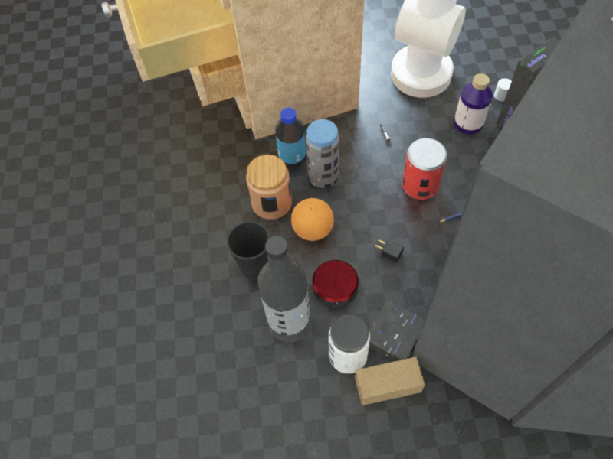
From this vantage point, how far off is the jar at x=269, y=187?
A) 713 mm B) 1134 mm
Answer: B
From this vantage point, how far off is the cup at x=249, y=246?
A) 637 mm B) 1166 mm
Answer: B
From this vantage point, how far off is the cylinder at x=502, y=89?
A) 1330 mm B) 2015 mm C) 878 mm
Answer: A
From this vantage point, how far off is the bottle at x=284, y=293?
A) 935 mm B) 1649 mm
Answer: A
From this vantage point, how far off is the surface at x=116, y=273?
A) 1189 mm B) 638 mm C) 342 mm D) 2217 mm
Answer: A
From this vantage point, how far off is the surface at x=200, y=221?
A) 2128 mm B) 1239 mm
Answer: B
